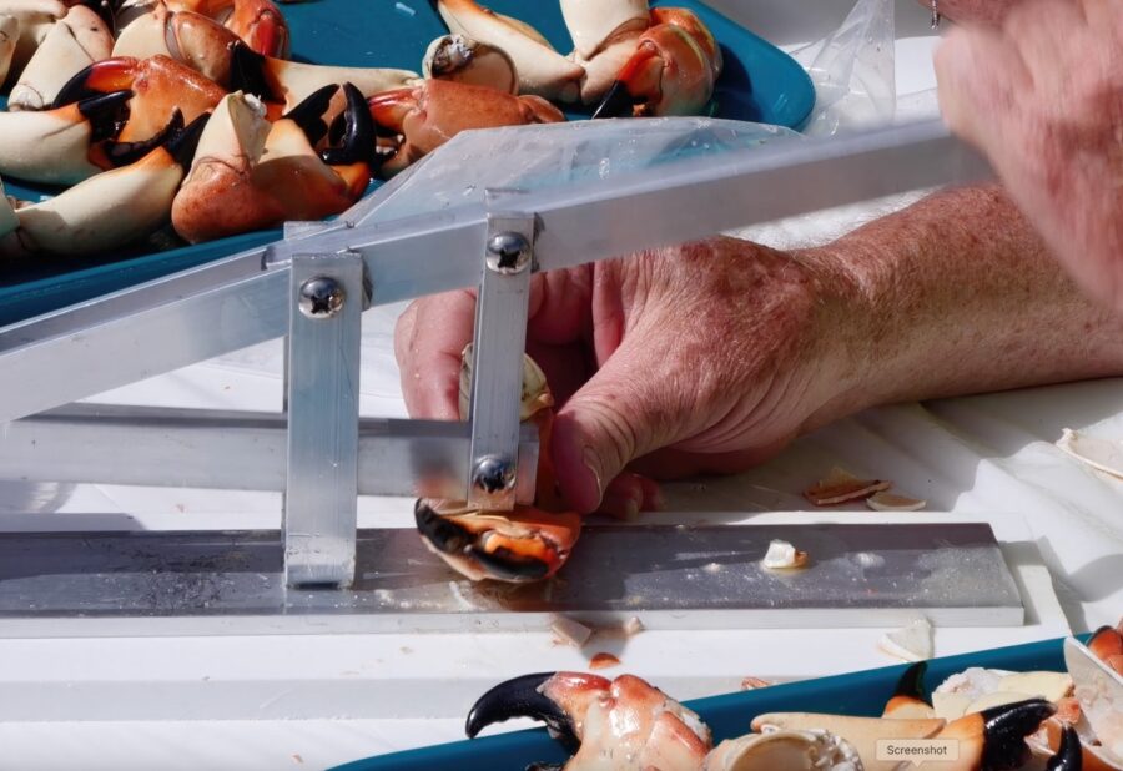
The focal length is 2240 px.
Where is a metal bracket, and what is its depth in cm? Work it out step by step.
Pixel: (322, 419)
Opposite edges: (315, 584), (327, 255)
Apparent span = sqrt((327 - 315)^2 + (584 - 255)^2) = 329 px
True span: about 8.8 cm
Distance = focal length * true span / apparent span = 2240 * 8.8 / 329 = 59.9 cm
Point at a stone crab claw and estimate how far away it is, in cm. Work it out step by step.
Pixel: (602, 720)
Opposite edges: (484, 695), (779, 767)
Apparent span = sqrt((779 - 484)^2 + (767 - 695)^2) = 304 px
True span: about 7.3 cm
Distance = focal length * true span / apparent span = 2240 * 7.3 / 304 = 53.8 cm
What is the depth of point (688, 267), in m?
0.680
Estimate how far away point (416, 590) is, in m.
0.618
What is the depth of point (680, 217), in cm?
57.6
